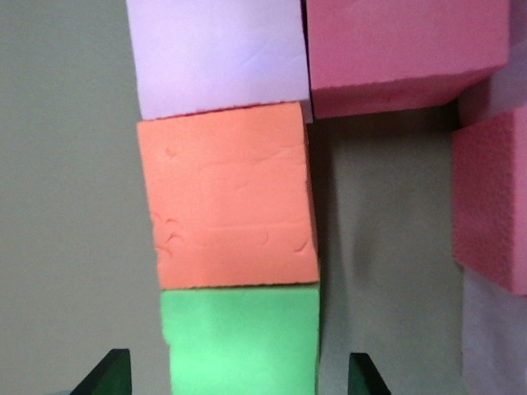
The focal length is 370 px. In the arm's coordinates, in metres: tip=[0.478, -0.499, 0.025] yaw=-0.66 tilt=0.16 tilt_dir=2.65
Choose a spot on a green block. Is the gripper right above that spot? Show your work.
Green block: at (243, 342)
Spot straight below the gripper: (240, 371)
Offset right in the picture ~ 0.009 m
Offset up in the picture ~ 0.026 m
Picture right, in the arm's axes = (cos(yaw), sin(yaw)) = (cos(-0.66), sin(-0.66)) = (0.790, -0.613)
Picture up, in the arm's axes = (-sin(yaw), cos(yaw)) = (0.613, 0.790)
Move = offset right * picture right + offset up * picture up = 0.009 * (0.790, -0.613) + 0.026 * (0.613, 0.790) = (0.023, 0.015) m
Goal = tip + move = (0.478, -0.499) + (0.023, 0.015) = (0.501, -0.484) m
Distance to move = sqrt(0.023**2 + 0.015**2) = 0.027 m
Lined up (within 0.02 m)? 0.027 >= 0.02, so no
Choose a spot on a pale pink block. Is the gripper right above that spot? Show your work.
Pale pink block: at (226, 53)
Spot straight below the gripper: (240, 371)
Offset right in the picture ~ 0.006 m (measured in the arm's xy plane; from this camera angle, the point appears left of the landing spot)
Offset up in the picture ~ 0.125 m
Picture right, in the arm's axes = (cos(yaw), sin(yaw)) = (cos(-0.66), sin(-0.66)) = (0.790, -0.613)
Picture up, in the arm's axes = (-sin(yaw), cos(yaw)) = (0.613, 0.790)
Move = offset right * picture right + offset up * picture up = 0.006 * (0.790, -0.613) + 0.125 * (0.613, 0.790) = (0.081, 0.095) m
Goal = tip + move = (0.478, -0.499) + (0.081, 0.095) = (0.559, -0.404) m
Distance to move = sqrt(0.081**2 + 0.095**2) = 0.125 m
Lined up (within 0.02 m)? 0.125 >= 0.02, so no
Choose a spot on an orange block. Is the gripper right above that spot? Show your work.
Orange block: at (228, 175)
Spot straight below the gripper: (240, 371)
Offset right in the picture ~ 0.004 m
Offset up in the picture ~ 0.086 m
Picture right, in the arm's axes = (cos(yaw), sin(yaw)) = (cos(-0.66), sin(-0.66)) = (0.790, -0.613)
Picture up, in the arm's axes = (-sin(yaw), cos(yaw)) = (0.613, 0.790)
Move = offset right * picture right + offset up * picture up = 0.004 * (0.790, -0.613) + 0.086 * (0.613, 0.790) = (0.056, 0.065) m
Goal = tip + move = (0.478, -0.499) + (0.056, 0.065) = (0.534, -0.434) m
Distance to move = sqrt(0.056**2 + 0.065**2) = 0.086 m
Lined up (within 0.02 m)? 0.086 >= 0.02, so no
